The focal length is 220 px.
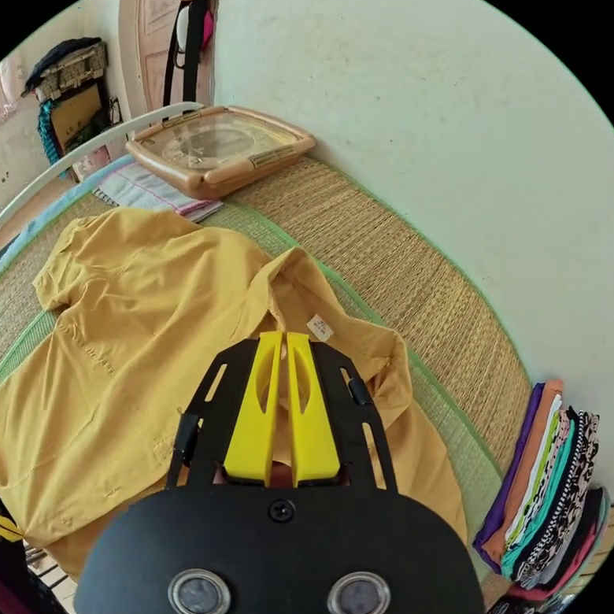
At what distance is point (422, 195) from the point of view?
44.9 cm

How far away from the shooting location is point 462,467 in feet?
0.972

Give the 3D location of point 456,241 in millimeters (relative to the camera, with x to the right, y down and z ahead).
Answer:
(353, -164, 457)

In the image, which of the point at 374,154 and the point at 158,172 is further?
the point at 374,154

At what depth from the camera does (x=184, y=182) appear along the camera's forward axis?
340mm

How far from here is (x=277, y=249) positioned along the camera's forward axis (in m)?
0.390

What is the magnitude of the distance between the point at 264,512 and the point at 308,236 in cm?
42.5

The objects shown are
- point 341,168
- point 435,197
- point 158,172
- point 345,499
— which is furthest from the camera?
point 341,168

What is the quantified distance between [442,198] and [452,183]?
44 millimetres

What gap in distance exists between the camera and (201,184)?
13.83 inches

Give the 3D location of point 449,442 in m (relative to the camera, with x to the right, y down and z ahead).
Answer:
(0.272, 0.233, 0.311)

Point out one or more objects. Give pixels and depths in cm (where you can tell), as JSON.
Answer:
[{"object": "framed clock", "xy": [220, 149], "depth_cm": 42.6}, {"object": "collar label", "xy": [319, 327]}]

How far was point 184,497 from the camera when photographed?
0.118 ft

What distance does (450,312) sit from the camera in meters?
0.423

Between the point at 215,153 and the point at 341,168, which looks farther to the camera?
the point at 341,168

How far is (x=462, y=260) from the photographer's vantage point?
0.472m

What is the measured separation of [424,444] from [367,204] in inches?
19.92

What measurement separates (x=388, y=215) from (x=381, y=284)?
20.8 cm
